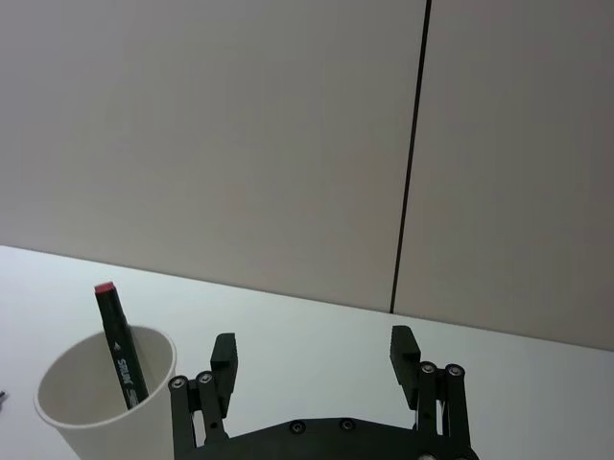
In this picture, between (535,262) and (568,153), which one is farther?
(535,262)

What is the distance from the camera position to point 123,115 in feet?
1.463

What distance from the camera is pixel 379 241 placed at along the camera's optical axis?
1.414 feet

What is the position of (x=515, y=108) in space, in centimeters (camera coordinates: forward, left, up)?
(32.5, -18.3, 10.6)

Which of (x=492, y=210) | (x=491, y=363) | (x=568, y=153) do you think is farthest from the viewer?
(x=491, y=363)

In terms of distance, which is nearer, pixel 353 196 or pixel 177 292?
pixel 353 196

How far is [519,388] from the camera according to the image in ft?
1.247

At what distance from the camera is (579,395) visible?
0.373m

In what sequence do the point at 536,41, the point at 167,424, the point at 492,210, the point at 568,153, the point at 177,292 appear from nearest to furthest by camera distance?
the point at 167,424 < the point at 536,41 < the point at 568,153 < the point at 492,210 < the point at 177,292

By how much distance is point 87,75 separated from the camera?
43.2 centimetres

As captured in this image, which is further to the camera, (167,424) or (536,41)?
(536,41)

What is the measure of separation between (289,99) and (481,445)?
36.9cm

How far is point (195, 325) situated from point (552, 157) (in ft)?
1.387

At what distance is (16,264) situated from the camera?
579 millimetres

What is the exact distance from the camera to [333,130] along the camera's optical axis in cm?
38.3

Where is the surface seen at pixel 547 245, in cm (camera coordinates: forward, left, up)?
(37.7, -24.4, -1.5)

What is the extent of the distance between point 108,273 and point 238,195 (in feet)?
0.859

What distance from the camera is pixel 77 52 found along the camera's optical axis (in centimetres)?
42.1

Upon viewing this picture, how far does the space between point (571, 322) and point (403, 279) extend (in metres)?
0.185

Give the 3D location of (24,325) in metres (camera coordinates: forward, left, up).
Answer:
(0.470, 0.351, -0.119)

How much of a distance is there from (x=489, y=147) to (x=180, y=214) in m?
0.371

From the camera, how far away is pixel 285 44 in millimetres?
355

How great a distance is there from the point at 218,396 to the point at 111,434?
5.27 inches
